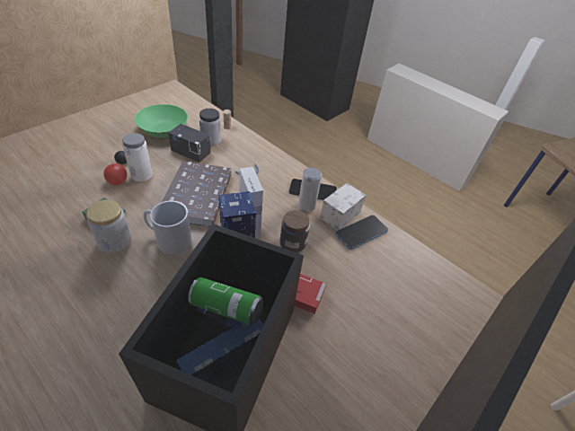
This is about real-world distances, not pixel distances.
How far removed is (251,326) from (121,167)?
659 millimetres

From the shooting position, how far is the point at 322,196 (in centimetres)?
118.7

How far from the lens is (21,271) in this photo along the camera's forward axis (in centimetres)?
92.2

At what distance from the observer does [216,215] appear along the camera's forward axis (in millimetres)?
1099

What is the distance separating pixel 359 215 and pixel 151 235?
0.60 metres

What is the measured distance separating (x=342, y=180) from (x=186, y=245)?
5.326 ft

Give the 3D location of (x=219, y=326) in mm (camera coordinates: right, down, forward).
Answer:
(-153, 251, 865)

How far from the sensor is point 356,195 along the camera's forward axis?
1.10 m

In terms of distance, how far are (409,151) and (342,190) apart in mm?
1670

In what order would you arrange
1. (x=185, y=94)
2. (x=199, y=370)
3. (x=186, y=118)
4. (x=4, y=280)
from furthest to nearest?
(x=185, y=94), (x=186, y=118), (x=4, y=280), (x=199, y=370)

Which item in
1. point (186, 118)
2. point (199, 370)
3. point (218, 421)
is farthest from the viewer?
point (186, 118)

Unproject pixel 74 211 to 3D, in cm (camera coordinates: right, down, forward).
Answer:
(-59.6, -1.1, 106.8)

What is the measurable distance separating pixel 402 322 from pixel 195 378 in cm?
53.6

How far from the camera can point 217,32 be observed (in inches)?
88.72

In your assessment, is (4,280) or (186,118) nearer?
(4,280)

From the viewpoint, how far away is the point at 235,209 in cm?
85.1

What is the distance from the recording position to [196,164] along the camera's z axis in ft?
3.96

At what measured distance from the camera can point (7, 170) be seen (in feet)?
3.80

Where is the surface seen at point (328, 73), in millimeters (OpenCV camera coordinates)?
(288, -1004, 2695)

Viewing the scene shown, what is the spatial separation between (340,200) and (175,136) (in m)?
0.57

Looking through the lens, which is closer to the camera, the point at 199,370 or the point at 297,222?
the point at 199,370

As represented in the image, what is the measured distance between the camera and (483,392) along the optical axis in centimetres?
45.2

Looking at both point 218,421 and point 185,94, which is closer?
point 218,421
